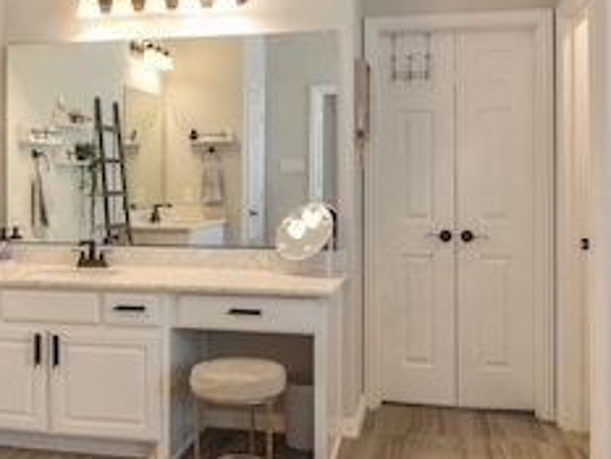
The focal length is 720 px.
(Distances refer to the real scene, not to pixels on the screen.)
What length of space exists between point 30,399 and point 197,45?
1.88 metres

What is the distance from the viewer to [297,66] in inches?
138

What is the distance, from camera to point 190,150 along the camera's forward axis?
3.64m

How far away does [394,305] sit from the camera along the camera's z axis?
165 inches

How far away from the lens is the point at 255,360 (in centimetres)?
323

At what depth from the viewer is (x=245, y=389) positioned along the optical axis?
2.99 m

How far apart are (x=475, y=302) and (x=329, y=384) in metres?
1.19

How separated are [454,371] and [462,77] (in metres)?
1.64

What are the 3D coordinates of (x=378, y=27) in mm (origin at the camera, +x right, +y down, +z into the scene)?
(403, -1149, 4016)

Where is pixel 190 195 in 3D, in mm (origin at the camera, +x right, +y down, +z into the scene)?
(-603, -185, 3667)

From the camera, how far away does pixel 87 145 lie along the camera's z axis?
12.2 ft

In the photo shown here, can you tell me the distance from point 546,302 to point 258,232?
5.28 ft

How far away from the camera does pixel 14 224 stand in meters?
3.82

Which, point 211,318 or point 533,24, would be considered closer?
point 211,318

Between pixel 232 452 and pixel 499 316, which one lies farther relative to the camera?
pixel 499 316

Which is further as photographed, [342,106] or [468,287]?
[468,287]

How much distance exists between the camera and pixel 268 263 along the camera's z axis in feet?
11.8

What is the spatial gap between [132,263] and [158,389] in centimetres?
78

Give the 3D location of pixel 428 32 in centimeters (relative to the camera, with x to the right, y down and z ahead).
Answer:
(68, -112, 403)

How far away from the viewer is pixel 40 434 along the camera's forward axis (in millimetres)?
3430

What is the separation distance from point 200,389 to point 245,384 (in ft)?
0.62
